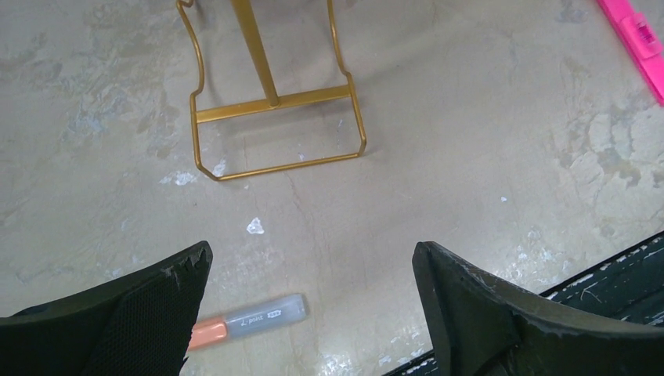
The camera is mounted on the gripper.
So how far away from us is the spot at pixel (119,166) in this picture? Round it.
35 cm

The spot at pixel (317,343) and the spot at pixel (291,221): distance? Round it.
12 cm

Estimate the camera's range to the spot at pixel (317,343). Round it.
32 cm

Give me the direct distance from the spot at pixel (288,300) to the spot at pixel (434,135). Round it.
22 cm

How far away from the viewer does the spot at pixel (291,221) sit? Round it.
34 cm

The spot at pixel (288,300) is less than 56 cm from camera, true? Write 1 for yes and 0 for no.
1

